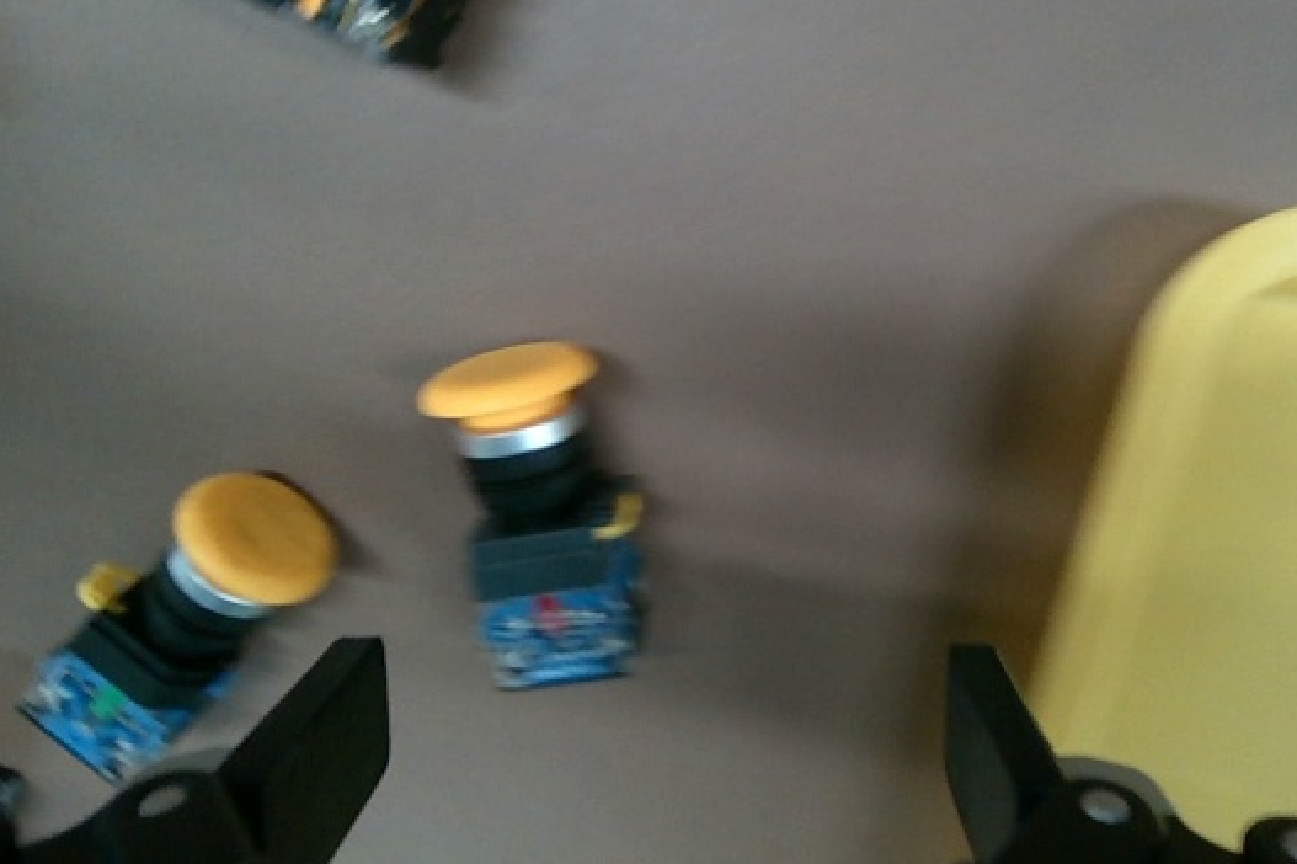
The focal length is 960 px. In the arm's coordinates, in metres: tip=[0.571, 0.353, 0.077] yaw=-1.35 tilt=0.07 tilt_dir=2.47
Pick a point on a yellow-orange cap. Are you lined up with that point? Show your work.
Yellow-orange cap: pixel (254, 537)
Spot straight below the gripper: (711, 503)
Error right in the image ≈ -0.109 m
Error up in the image ≈ -0.001 m
Image right, in the arm's axes = (cos(yaw), sin(yaw)) = (cos(-1.35), sin(-1.35)) = (0.219, -0.976)
Image up, in the arm's axes = (-sin(yaw), cos(yaw)) = (0.976, 0.219)
Move = error right × image right + error up × image up = -0.109 × (0.219, -0.976) + (-0.001) × (0.976, 0.219) = (-0.025, 0.106) m
New position = tip + move = (0.571, 0.353) + (-0.025, 0.106) = (0.546, 0.459) m
Distance to move = √((-0.025)² + 0.106²) = 0.109 m
Lined up (within 0.02 m)? 0.109 ≥ 0.02, so no
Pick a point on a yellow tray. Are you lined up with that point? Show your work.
Yellow tray: pixel (1283, 636)
Spot straight below the gripper: (711, 503)
Error right in the image ≈ 0.148 m
Error up in the image ≈ -0.036 m
Image right, in the arm's axes = (cos(yaw), sin(yaw)) = (cos(-1.35), sin(-1.35)) = (0.219, -0.976)
Image up, in the arm's axes = (-sin(yaw), cos(yaw)) = (0.976, 0.219)
Move = error right × image right + error up × image up = 0.148 × (0.219, -0.976) + (-0.036) × (0.976, 0.219) = (-0.003, -0.152) m
New position = tip + move = (0.571, 0.353) + (-0.003, -0.152) = (0.568, 0.201) m
Distance to move = √((-0.003)² + (-0.152)²) = 0.152 m
Lined up (within 0.02 m)? 0.152 ≥ 0.02, so no
